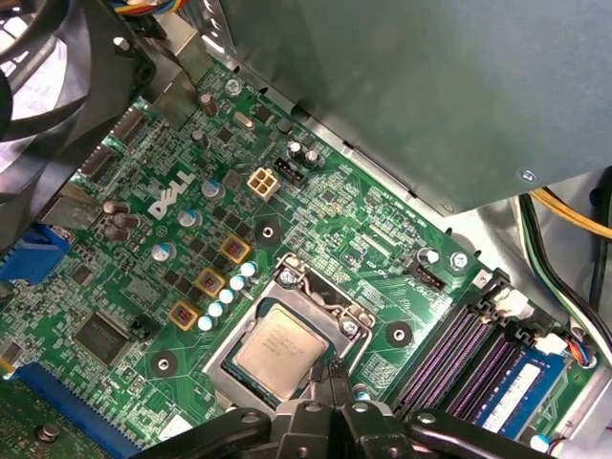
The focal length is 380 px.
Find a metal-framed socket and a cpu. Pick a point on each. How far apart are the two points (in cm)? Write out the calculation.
Metal-framed socket: at (298, 283), depth ≈ 17.0 cm
Cpu: at (280, 350), depth ≈ 16.5 cm
Difference in the image plane ≈ 3.0 cm
Depth difference = 17.0 − 16.5 = 0.5 cm
Distance = √(difference in the image plane² + depth difference²) = √(3.0² + 0.5²) = 3.0 cm
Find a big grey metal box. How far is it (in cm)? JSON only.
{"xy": [402, 86], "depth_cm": 11.5}
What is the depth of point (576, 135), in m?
0.09
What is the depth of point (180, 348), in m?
0.17
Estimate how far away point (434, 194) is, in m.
0.17
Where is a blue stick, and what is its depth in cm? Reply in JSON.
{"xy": [521, 388], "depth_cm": 14.8}
